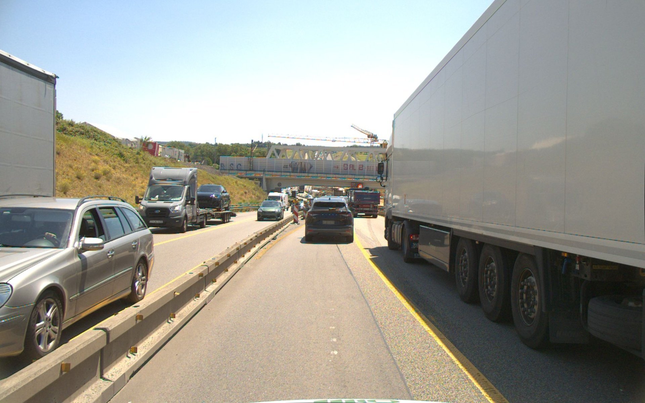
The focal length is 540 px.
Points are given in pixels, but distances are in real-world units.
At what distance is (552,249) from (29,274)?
4991 millimetres

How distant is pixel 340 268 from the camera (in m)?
12.2

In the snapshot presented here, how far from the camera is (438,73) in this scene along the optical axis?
10.1 meters

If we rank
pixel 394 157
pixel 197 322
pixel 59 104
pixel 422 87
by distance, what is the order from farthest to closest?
1. pixel 394 157
2. pixel 59 104
3. pixel 422 87
4. pixel 197 322

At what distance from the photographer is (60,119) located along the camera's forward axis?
1247cm

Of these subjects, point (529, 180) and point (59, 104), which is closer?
point (529, 180)

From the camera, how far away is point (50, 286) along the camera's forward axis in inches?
209

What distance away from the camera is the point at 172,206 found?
2398 cm

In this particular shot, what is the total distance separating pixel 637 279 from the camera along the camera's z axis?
13.8 feet

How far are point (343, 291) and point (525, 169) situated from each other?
424 centimetres

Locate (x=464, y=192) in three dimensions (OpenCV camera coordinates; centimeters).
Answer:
(207, -8, 821)

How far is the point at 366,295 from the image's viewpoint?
8.83 m

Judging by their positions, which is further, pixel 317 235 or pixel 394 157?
pixel 317 235

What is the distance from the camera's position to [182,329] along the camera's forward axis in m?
6.42

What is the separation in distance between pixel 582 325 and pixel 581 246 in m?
0.74

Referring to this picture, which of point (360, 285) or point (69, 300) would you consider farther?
point (360, 285)

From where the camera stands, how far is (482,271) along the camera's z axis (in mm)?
7608

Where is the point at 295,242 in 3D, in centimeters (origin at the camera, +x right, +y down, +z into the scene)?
(-118, 154, 1976)

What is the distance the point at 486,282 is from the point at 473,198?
1157 mm

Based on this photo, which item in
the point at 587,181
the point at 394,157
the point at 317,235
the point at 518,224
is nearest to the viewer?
the point at 587,181

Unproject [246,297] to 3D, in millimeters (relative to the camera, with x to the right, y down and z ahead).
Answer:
(-1290, 1483, 8547)

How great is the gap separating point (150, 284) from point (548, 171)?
5.91 metres

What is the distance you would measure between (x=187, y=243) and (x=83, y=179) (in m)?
24.5
